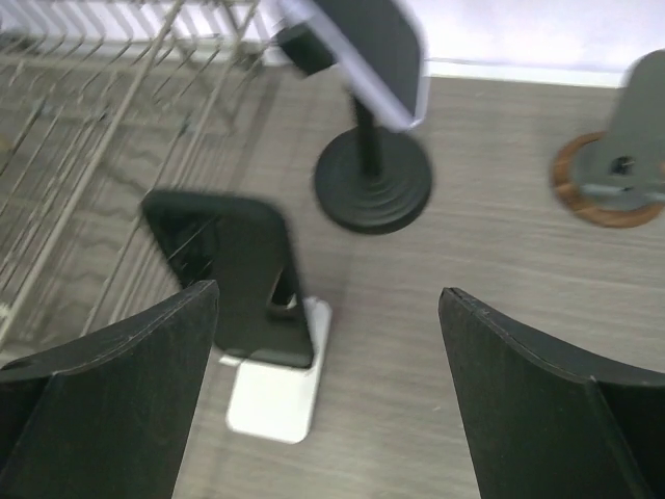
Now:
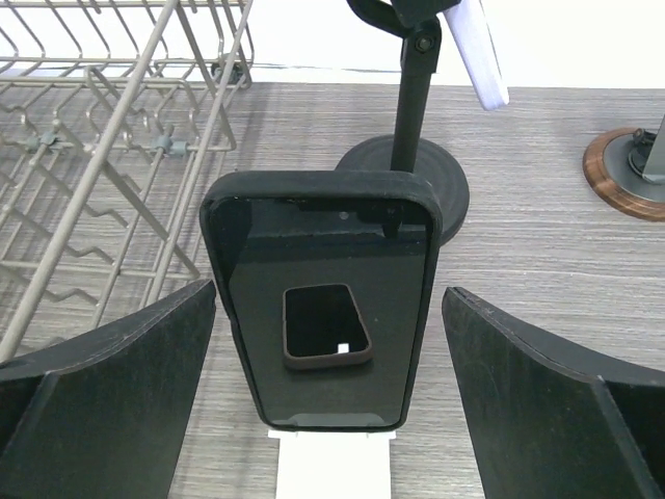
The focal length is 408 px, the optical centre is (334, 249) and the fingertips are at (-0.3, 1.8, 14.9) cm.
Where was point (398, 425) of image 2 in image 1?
[308, 367]
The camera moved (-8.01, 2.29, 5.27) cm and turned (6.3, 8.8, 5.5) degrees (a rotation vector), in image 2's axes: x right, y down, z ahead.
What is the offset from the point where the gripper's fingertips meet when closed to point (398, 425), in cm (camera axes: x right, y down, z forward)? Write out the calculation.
Match in image 1: (308, 367)
Lens distortion: small
With the camera's turn undone = (308, 367) rotated by (-6.3, -8.8, -5.5) degrees = (256, 426)
Parallax in x = 256 − 398 = -142 px
Pixels from centre = 256 − 334 = -78 px
Depth = (focal length × move right − pixels from centre × move ahead) ÷ parallax = (408 × (-8.01) − (-78) × 5.27) ÷ (-142) = (-3268.08 − (-411.06)) ÷ (-142) = -2857.02 ÷ (-142) = 20.1 cm
Right of the camera = (x − centre x) × depth ÷ focal length = (398 − 334) × 20.1 ÷ 408 = 3.2 cm
Down from the camera = (y − centre y) × depth ÷ focal length = (425 − 249) × 20.1 ÷ 408 = 8.7 cm
From the fingertips = (right, down, depth) − fingertips = (3.2, 8.7, 20.1) − (-0.3, 1.8, 14.9) = (3.5, 6.9, 5.2) cm
Is that point where the fingertips would close? no
